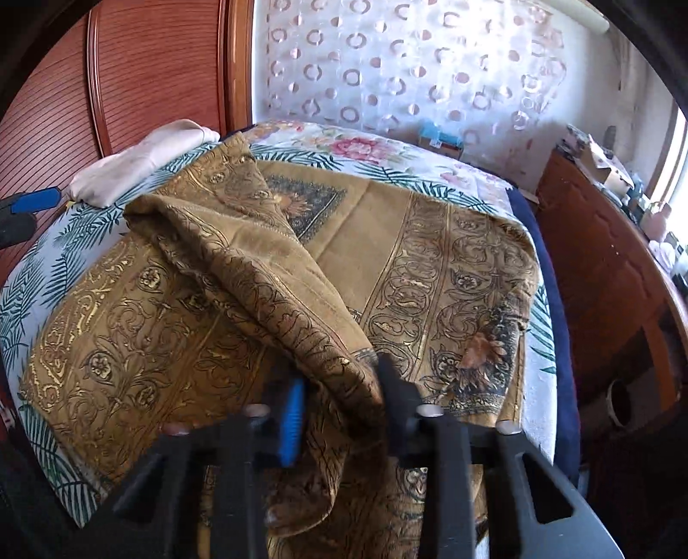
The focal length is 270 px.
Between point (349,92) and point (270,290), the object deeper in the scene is point (349,92).
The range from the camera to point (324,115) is 5.6ft.
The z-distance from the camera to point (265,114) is 5.9ft.
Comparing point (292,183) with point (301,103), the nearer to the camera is point (292,183).
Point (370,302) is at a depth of 0.6ft.
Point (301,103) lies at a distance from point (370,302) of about 7.0ft.
